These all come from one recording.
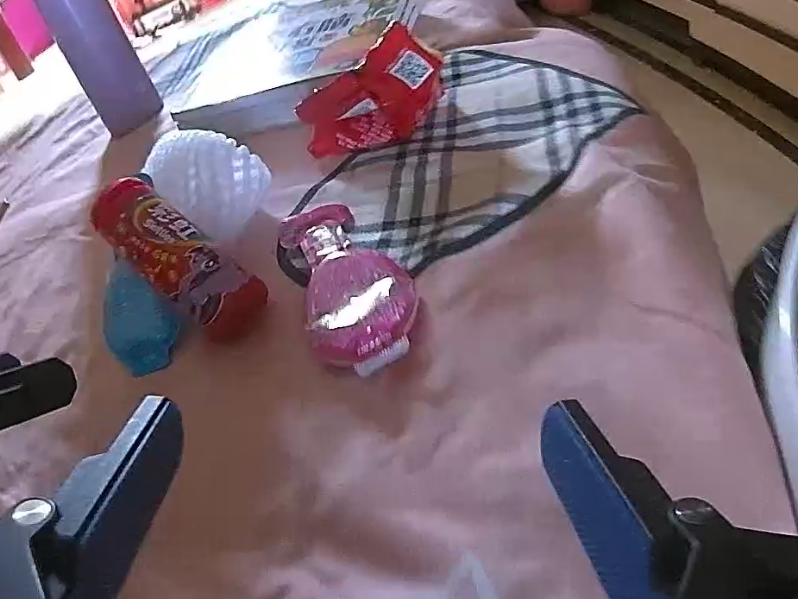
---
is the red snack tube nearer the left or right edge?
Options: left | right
left
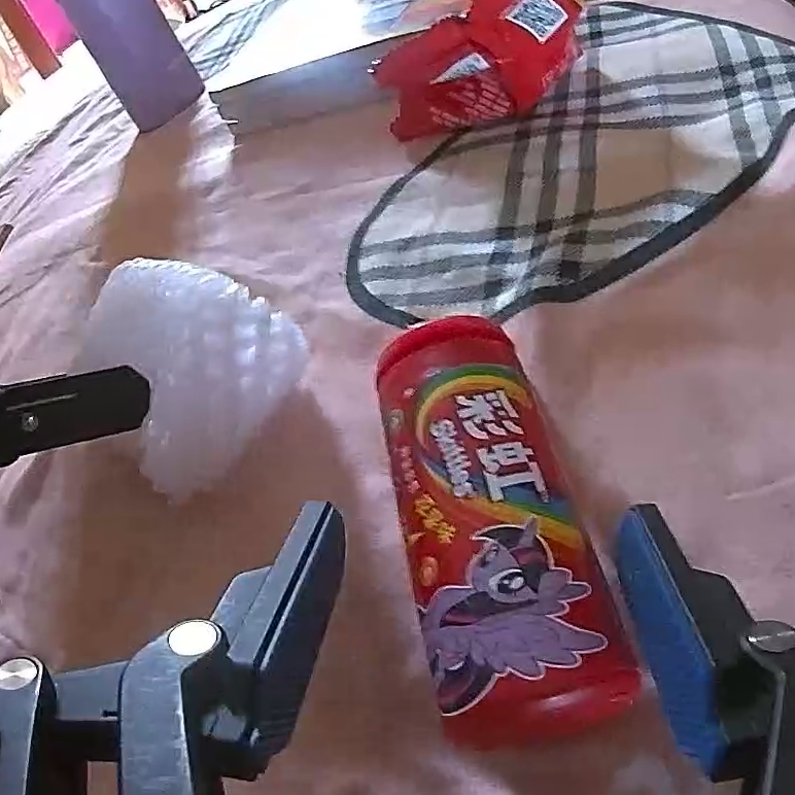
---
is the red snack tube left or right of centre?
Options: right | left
right
